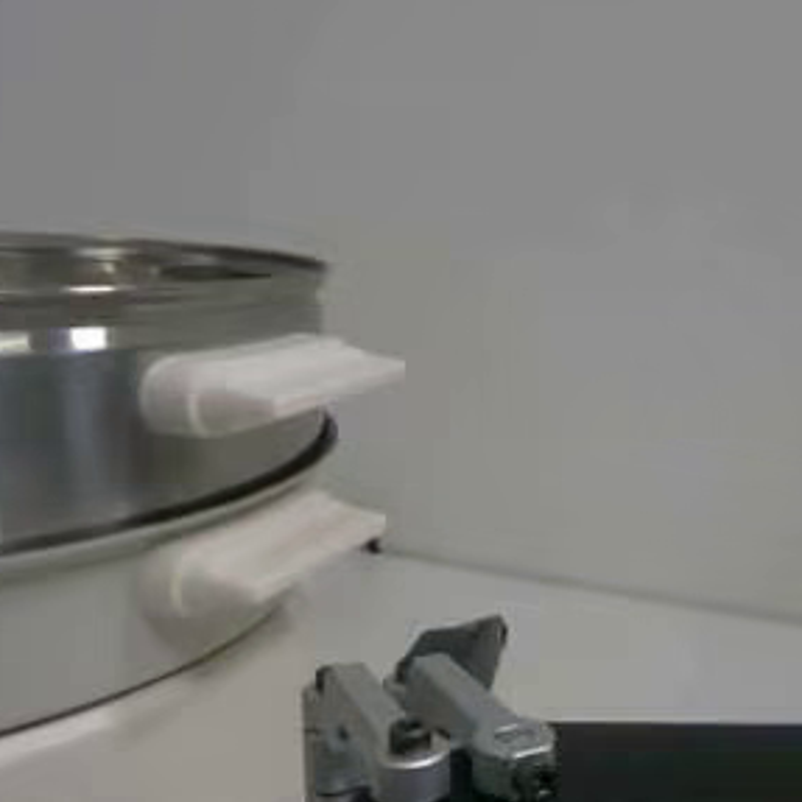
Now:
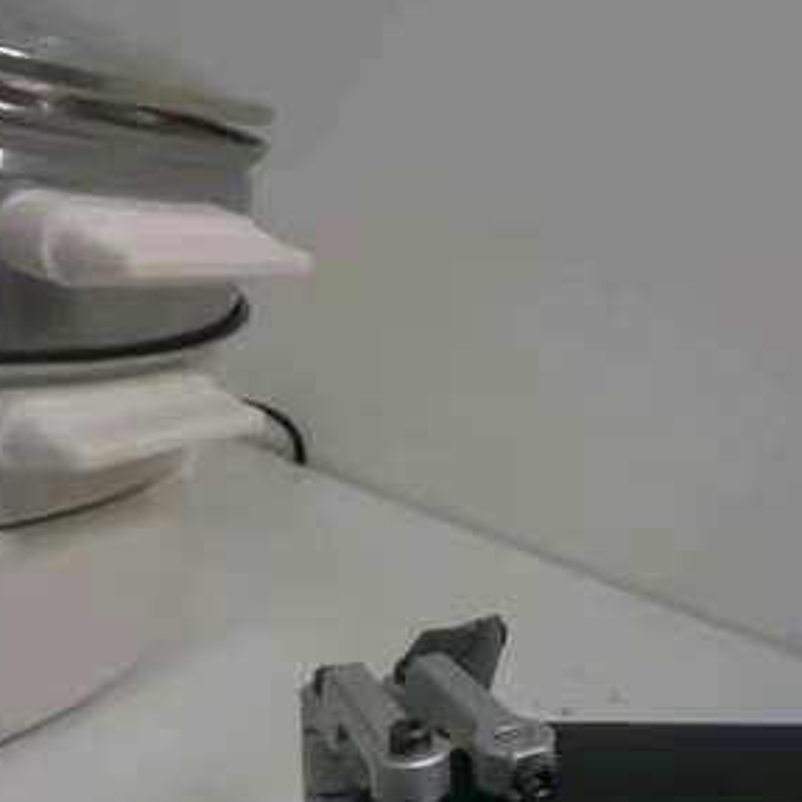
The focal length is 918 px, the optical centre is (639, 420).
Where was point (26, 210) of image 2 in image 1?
[168, 378]
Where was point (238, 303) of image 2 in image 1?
[326, 420]
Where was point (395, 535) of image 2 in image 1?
[486, 603]
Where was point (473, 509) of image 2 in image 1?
[552, 563]
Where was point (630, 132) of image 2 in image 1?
[634, 178]
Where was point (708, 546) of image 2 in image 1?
[785, 552]
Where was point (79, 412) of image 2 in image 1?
[236, 550]
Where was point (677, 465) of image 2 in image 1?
[741, 482]
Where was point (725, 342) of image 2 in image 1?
[763, 357]
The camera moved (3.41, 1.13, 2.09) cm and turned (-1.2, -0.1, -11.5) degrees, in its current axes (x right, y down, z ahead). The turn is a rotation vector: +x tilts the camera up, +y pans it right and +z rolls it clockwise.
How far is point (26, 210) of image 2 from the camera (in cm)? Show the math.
In image 1: (168, 378)
Lens distortion: small
Corrected for the turn = (168, 378) rotated by (1.2, 0.1, 11.5) degrees = (189, 266)
Shift in x = 189 - 26 = 163 px
Pixels from centre = 189 - 639 = -450 px
Depth = (focal length * move right - pixels from centre * move ahead) / shift = (918 * 3.41 - (-450) * 2.09) / 163 = (3130.38 - (-940.5)) / 163 = 4070.88 / 163 = 25.0 cm
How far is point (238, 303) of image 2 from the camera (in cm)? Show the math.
In image 1: (326, 420)
Lens distortion: small
Corrected for the turn = (326, 420) rotated by (1.2, 0.1, 11.5) degrees = (336, 339)
Shift in x = 336 - 238 = 98 px
Pixels from centre = 336 - 639 = -303 px
Depth = (focal length * move right - pixels from centre * move ahead) / shift = (918 * 3.41 - (-303) * 2.09) / 98 = (3130.38 - (-633.27)) / 98 = 3763.65 / 98 = 38.4 cm
